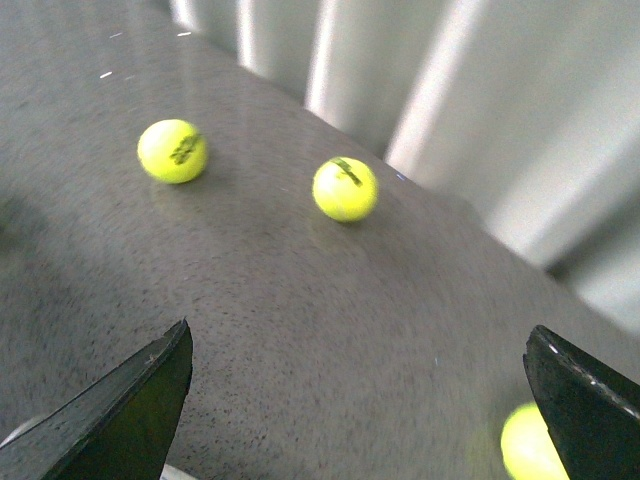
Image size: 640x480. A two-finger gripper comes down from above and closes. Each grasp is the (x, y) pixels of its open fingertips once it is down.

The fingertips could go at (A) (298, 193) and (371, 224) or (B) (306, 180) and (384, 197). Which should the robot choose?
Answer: B

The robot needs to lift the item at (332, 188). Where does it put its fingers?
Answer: [[308, 179], [381, 204]]

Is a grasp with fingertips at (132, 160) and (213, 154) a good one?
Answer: Yes

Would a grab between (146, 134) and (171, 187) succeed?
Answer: Yes

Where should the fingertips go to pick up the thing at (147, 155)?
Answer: [[133, 165], [211, 142]]

